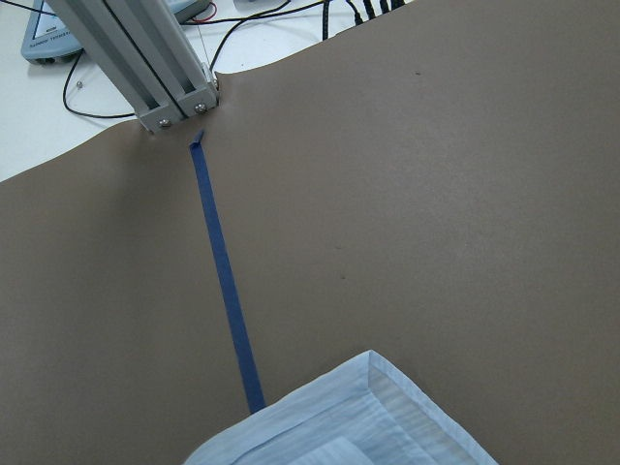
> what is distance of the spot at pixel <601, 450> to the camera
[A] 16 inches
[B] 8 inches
[B] 8 inches
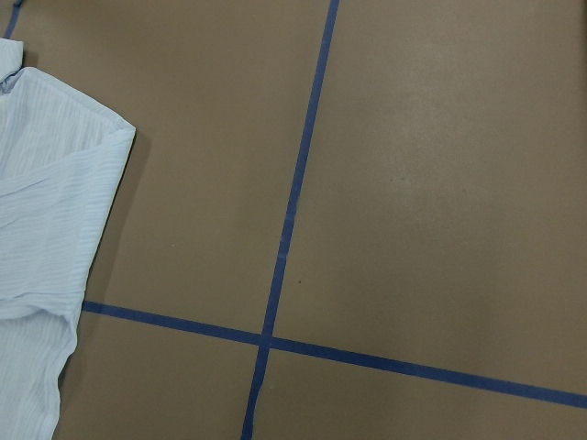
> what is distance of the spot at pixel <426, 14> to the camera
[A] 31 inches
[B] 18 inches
[B] 18 inches
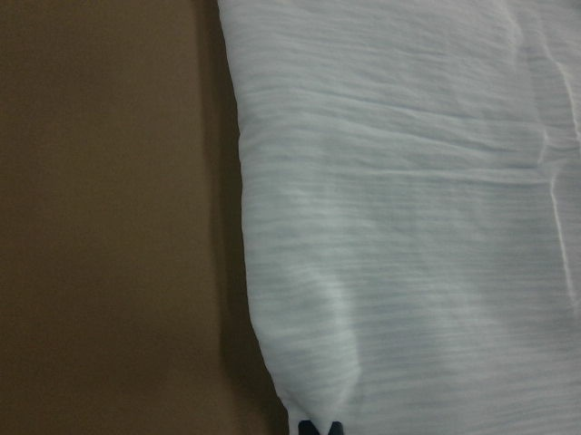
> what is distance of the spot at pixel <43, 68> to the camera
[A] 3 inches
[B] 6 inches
[B] 6 inches
